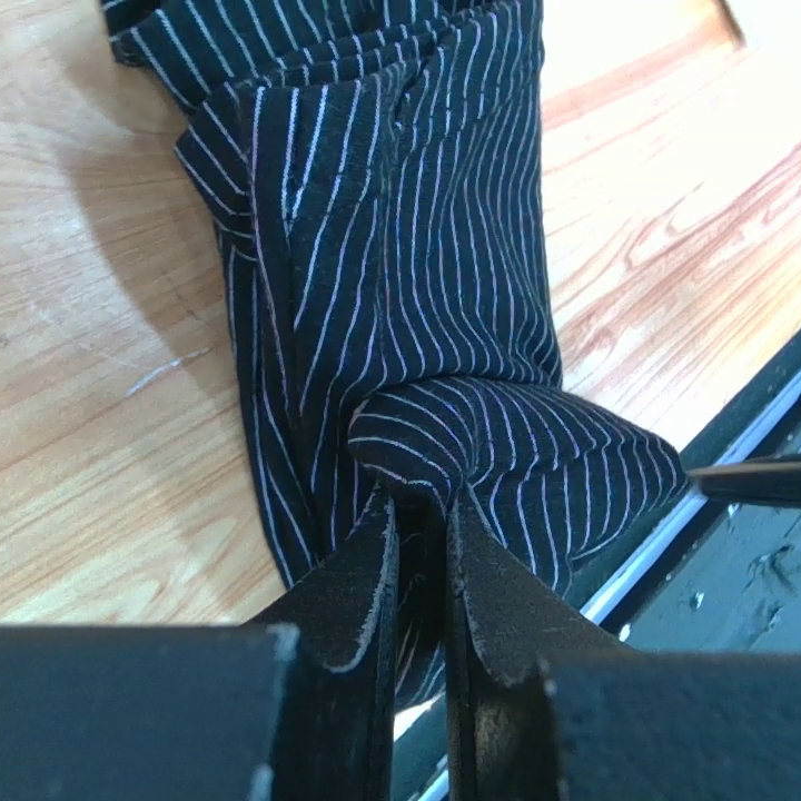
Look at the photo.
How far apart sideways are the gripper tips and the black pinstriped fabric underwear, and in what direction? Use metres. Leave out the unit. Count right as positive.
-0.014
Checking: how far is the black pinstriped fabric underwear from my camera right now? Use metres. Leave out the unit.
0.144
